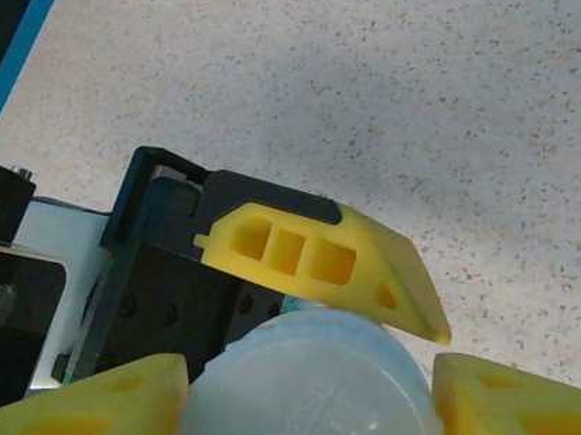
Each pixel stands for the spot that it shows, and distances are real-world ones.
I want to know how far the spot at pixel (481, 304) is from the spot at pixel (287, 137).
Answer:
6.8 inches
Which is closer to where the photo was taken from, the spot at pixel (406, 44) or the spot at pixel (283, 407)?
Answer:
The spot at pixel (283, 407)
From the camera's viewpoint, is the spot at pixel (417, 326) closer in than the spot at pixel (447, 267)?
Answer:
Yep
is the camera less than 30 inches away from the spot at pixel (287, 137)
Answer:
Yep
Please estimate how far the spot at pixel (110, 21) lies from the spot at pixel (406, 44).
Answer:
13.2 inches
